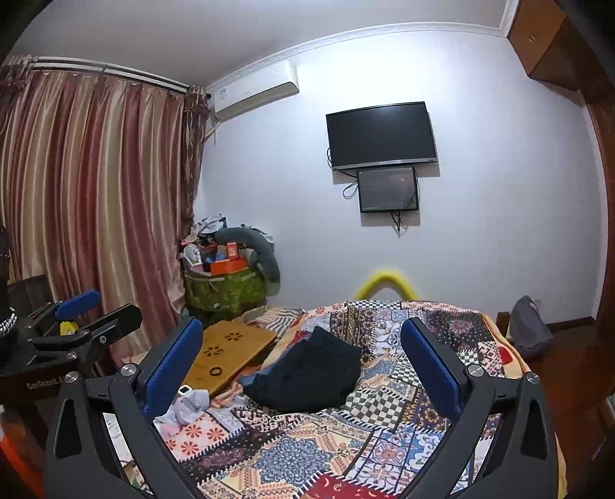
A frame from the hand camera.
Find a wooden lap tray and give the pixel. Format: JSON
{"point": [230, 349]}

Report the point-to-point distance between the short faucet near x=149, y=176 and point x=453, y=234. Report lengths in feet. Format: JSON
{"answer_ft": null}

